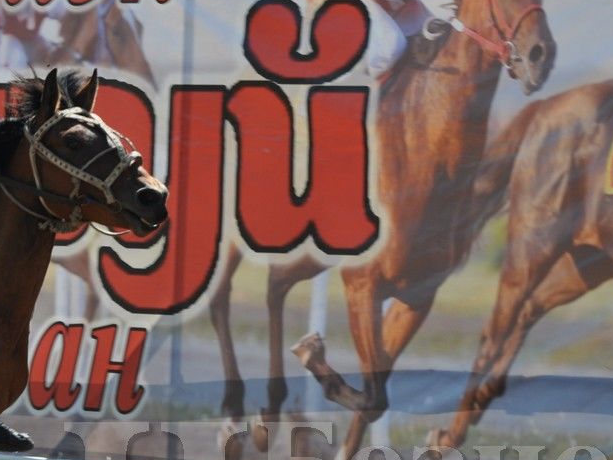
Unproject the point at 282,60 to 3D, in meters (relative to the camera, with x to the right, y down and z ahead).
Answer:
(-0.13, -0.90, 15.88)

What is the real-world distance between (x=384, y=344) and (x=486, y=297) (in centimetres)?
66

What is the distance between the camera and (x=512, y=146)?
15.0 meters

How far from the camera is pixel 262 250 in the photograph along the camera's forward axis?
1587 centimetres

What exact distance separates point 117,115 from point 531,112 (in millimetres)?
2635

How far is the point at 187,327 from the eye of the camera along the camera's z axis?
53.1 ft

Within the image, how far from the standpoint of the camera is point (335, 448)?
15414mm

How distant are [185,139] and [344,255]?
123cm

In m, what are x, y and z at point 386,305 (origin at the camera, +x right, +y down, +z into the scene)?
(0.41, 0.39, 15.39)

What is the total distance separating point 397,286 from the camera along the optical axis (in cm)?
1533

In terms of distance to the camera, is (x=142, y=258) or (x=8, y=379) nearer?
(x=8, y=379)

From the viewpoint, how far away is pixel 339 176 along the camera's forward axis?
15617 mm

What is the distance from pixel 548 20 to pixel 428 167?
3.25 feet

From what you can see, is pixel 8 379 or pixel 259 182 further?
pixel 259 182

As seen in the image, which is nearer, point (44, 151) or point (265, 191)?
point (44, 151)

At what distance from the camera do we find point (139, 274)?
53.9 feet

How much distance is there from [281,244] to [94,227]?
5.19 feet

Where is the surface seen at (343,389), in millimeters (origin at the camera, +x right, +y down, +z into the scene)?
(192, 827, 15528)

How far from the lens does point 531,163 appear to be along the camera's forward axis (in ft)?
49.1

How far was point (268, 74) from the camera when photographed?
15.9 meters

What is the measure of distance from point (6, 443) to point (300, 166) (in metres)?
2.49
